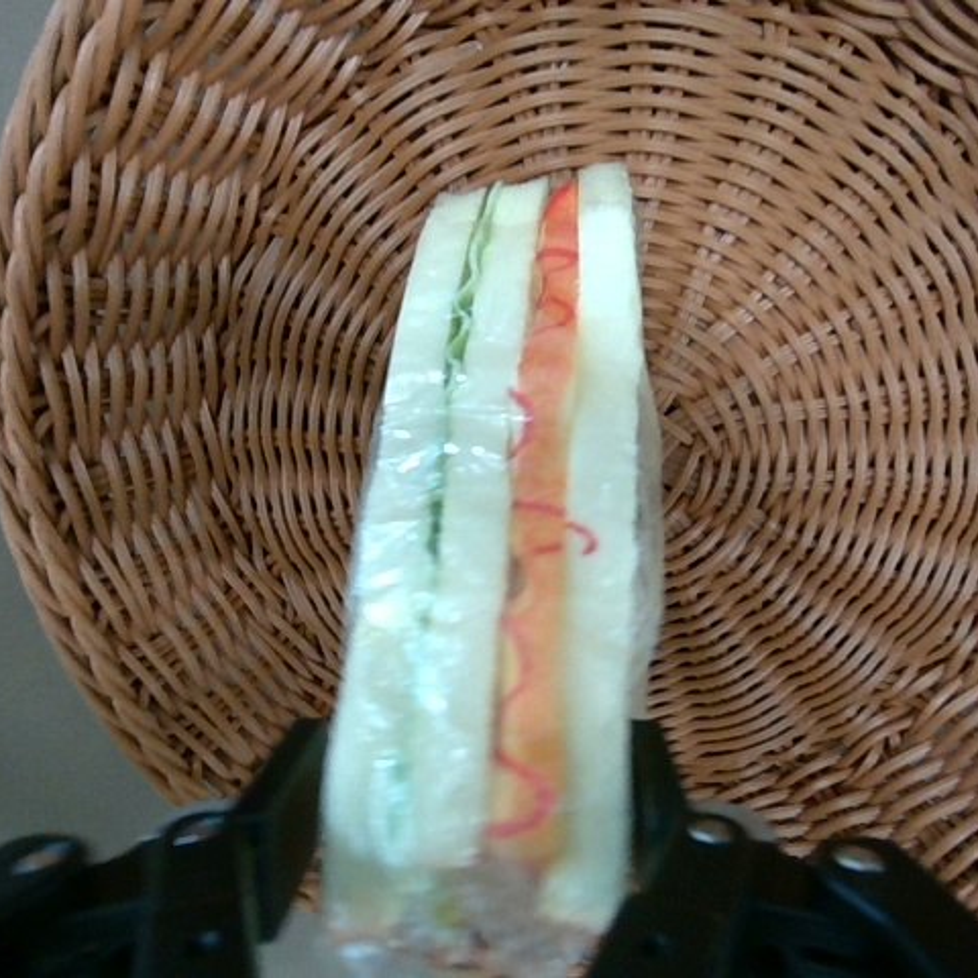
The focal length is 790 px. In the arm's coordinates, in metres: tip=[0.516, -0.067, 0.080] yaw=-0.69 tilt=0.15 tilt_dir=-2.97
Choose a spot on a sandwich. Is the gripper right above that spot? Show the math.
Sandwich: pixel (473, 856)
Where the gripper would land: (480, 752)
Offset right in the picture ≈ 0.006 m
Offset up in the picture ≈ 0.013 m, after correcting for the viewing angle (in raw pixels, the point is below the landing spot)
Picture right, in the arm's axes = (cos(yaw), sin(yaw)) = (cos(-0.69), sin(-0.69)) = (0.771, -0.637)
Picture up, in the arm's axes = (-sin(yaw), cos(yaw)) = (0.637, 0.771)
Move = offset right × picture right + offset up × picture up = 0.006 × (0.771, -0.637) + 0.013 × (0.637, 0.771) = (0.013, 0.006) m
Goal = tip + move = (0.516, -0.067) + (0.013, 0.006) = (0.529, -0.061) m
Length of the move = √(0.013² + 0.006²) = 0.014 m
Lined up (within 0.02 m)? 0.014 < 0.02, so yes
